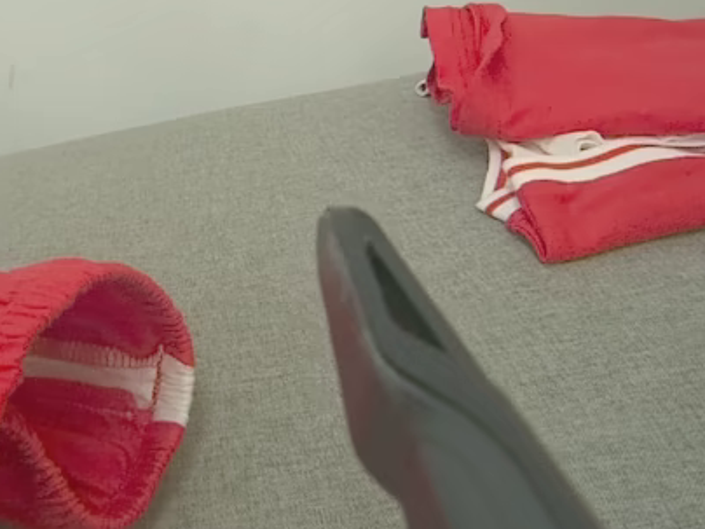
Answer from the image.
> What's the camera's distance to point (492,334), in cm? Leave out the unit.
28.5
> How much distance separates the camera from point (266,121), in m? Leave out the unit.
0.454
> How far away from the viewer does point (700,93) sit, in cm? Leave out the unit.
36.4
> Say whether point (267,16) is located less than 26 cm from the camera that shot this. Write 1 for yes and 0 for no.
0
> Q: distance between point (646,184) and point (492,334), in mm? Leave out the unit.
90
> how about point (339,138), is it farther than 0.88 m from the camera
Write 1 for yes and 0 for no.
0
